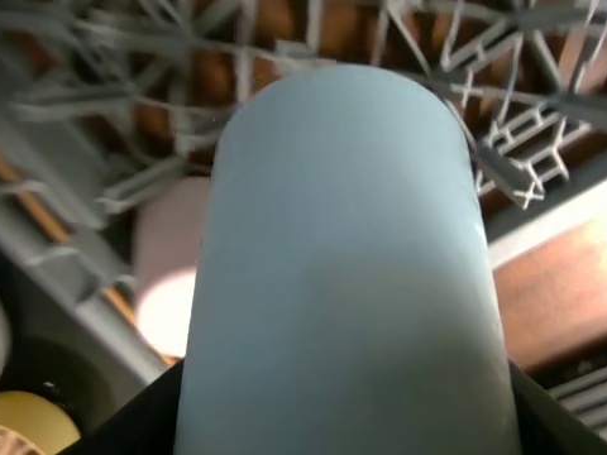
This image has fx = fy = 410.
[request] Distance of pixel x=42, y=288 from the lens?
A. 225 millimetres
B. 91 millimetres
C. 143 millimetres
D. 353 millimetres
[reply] D.
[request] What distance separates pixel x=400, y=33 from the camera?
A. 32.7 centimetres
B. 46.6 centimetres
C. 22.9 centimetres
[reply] C.
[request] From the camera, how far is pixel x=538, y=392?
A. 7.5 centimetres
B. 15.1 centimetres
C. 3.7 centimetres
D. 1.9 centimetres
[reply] A.
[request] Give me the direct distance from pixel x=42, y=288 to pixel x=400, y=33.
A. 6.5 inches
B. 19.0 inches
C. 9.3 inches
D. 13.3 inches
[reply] D.
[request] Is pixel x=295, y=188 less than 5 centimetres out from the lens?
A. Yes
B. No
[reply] B.
